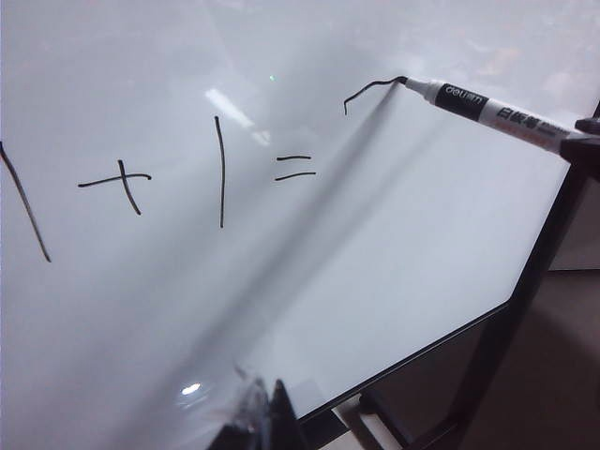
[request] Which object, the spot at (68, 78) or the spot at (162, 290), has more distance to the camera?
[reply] Of the pair the spot at (68, 78) and the spot at (162, 290), the one farther out is the spot at (162, 290).
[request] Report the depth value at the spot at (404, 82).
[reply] The camera sees the spot at (404, 82) at a depth of 276 mm.
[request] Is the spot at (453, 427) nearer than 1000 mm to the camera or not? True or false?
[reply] True.
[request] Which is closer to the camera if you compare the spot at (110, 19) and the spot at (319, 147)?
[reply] Depth-wise, of the spot at (110, 19) and the spot at (319, 147), the nearer is the spot at (110, 19).
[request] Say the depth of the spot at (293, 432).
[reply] Judging by eye, the spot at (293, 432) is 80 mm from the camera.
